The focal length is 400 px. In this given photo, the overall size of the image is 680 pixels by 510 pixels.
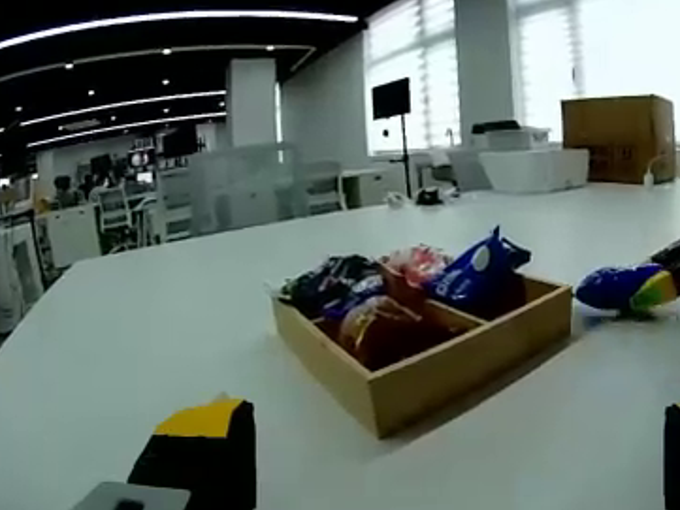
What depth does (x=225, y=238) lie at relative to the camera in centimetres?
102.5

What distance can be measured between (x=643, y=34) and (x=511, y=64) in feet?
3.738

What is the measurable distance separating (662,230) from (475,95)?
293.7 centimetres

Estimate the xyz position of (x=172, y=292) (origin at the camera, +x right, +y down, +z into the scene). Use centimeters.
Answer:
(-27.5, 6.2, 59.7)

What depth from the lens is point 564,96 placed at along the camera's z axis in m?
2.379

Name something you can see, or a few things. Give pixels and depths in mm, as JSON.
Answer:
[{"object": "dark packet", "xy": [330, 279], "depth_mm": 358}, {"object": "wooden tray", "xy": [439, 362], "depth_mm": 242}]

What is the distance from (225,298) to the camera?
0.549 m

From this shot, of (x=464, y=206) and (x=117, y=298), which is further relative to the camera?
(x=464, y=206)

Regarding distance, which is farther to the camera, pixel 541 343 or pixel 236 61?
pixel 236 61

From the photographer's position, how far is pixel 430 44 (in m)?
3.588

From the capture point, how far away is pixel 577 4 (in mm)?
2036

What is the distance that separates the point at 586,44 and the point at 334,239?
2538mm

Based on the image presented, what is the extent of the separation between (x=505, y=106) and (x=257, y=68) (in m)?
4.156

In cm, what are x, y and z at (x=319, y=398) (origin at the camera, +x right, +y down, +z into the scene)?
(-2.0, 10.8, 29.0)

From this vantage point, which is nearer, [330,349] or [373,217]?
[330,349]

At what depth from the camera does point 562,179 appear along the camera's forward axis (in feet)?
4.166

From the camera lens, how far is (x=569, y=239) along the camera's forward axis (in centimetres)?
60.5

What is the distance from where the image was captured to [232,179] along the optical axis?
1.435m
